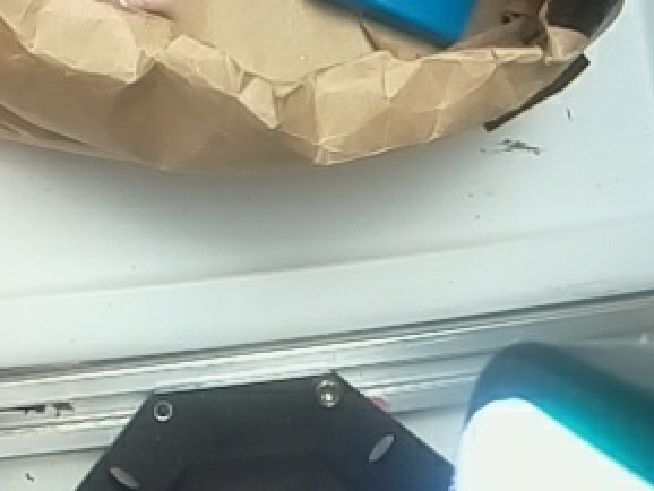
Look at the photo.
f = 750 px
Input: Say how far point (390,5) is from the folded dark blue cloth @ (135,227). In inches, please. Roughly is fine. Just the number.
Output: Not in the image.
